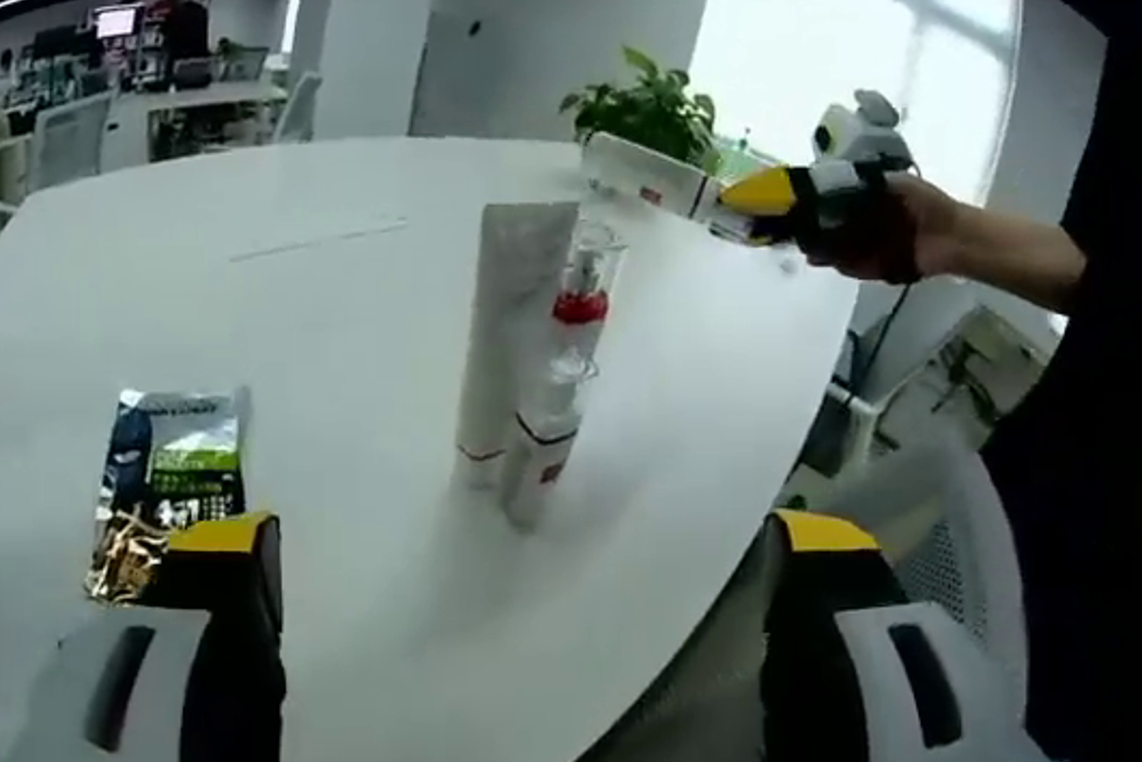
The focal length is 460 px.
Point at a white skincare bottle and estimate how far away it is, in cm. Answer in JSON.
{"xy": [545, 427], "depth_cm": 22.8}
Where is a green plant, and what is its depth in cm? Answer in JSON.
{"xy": [654, 110], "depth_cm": 91.8}
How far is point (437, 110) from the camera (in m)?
3.551
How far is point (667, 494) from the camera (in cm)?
31.5
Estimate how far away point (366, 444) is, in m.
0.302
